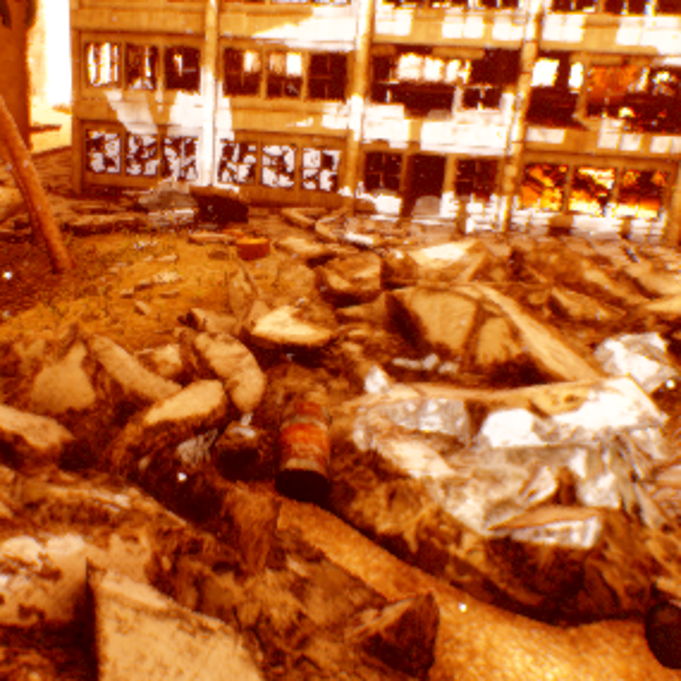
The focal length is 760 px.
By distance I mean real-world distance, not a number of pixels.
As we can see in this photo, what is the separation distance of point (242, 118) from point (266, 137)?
104 centimetres

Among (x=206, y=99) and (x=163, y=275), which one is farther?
(x=206, y=99)

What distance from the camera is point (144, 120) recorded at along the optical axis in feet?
84.3

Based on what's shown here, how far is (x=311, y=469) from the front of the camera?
7561mm

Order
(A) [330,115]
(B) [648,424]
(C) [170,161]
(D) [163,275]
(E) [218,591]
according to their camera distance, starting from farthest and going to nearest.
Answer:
(C) [170,161] > (A) [330,115] > (D) [163,275] > (B) [648,424] > (E) [218,591]

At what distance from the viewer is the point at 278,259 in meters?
17.0

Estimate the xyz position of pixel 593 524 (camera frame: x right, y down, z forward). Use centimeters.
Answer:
(202, 149, 686)

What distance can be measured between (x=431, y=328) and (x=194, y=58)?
109 ft

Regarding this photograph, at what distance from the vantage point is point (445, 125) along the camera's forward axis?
24.9 metres

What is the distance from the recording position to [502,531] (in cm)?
736

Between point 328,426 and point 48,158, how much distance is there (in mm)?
30053

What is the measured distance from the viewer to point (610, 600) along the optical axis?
7.53 meters

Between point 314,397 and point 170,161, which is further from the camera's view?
point 170,161

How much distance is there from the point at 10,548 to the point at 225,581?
1.78 metres

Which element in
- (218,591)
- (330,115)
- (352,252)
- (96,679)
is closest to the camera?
(96,679)

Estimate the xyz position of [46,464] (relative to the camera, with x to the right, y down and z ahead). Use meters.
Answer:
(-2.73, 1.13, 6.79)

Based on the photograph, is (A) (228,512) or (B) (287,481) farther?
(B) (287,481)

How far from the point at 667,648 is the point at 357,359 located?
4.66 m

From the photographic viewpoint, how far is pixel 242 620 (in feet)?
20.1

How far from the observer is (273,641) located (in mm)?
6127

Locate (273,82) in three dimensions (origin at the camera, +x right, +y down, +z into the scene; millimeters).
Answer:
(-4336, -16077, 46305)

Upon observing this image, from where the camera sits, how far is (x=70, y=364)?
7698 mm

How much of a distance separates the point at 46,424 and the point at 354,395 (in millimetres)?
3972
